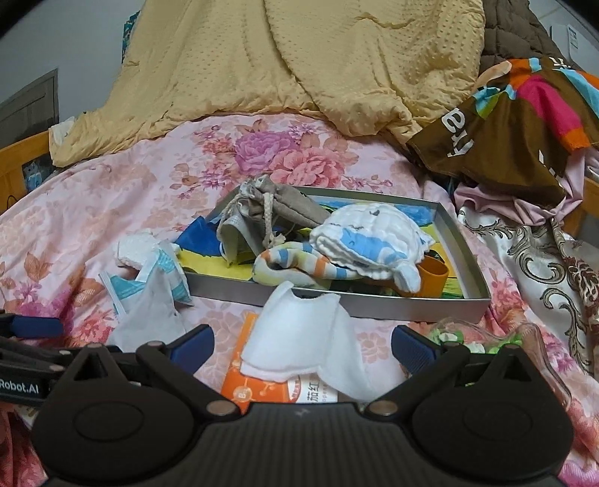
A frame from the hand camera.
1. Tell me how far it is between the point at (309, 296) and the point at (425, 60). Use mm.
677
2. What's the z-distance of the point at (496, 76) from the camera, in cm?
40
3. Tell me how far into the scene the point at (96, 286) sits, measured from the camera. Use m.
0.24
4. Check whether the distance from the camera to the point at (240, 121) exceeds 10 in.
yes
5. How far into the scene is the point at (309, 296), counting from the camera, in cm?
26
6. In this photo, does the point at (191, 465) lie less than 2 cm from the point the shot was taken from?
no
